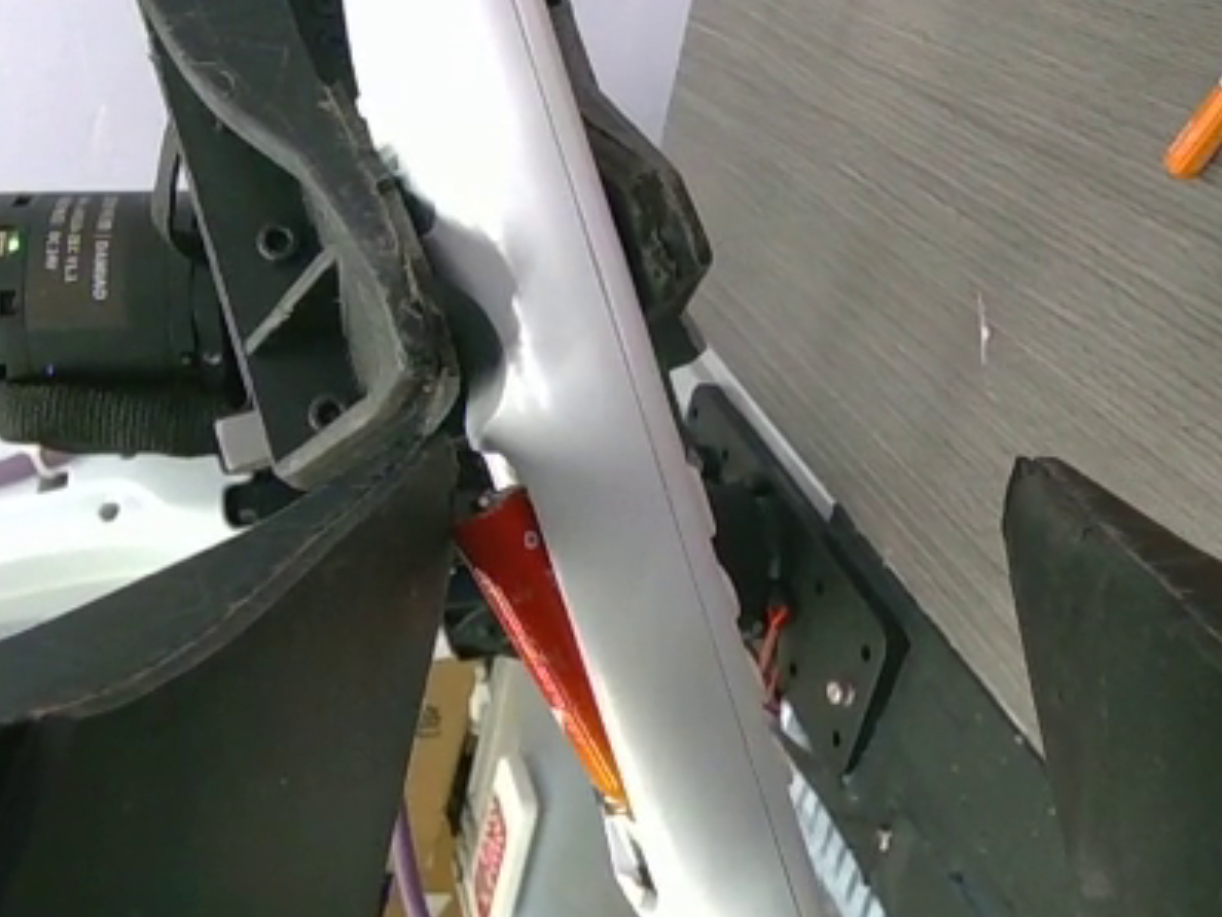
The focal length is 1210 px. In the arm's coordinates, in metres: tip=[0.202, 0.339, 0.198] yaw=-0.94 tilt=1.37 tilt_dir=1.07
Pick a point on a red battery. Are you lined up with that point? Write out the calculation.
Red battery: at (526, 622)
Going straight down, the gripper lands at: (728, 472)
Offset right in the image ≈ -0.008 m
Offset up in the image ≈ -0.018 m
Image right, in the arm's axes = (cos(yaw), sin(yaw)) = (cos(-0.94), sin(-0.94)) = (0.590, -0.808)
Image up, in the arm's axes = (-sin(yaw), cos(yaw)) = (0.808, 0.590)
Move = offset right · image right + offset up · image up = -0.008 · (0.590, -0.808) + (-0.018) · (0.808, 0.590) = (-0.019, -0.004) m
Goal = tip + move = (0.202, 0.339) + (-0.019, -0.004) = (0.183, 0.335) m
Distance to move = √((-0.019)² + (-0.004)²) = 0.019 m
Lined up (within 0.02 m)? 0.019 < 0.02, so yes
